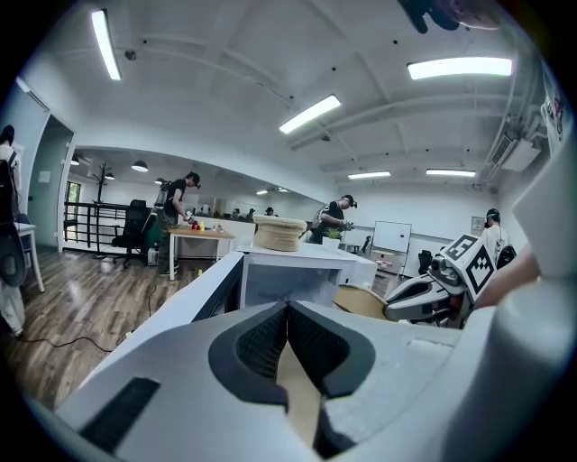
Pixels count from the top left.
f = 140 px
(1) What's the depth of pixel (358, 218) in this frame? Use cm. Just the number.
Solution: 482.5
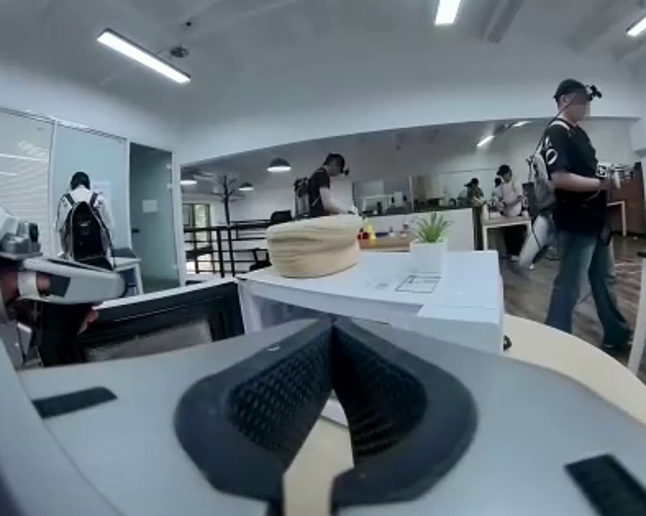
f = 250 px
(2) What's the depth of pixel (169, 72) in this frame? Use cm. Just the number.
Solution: 209.8
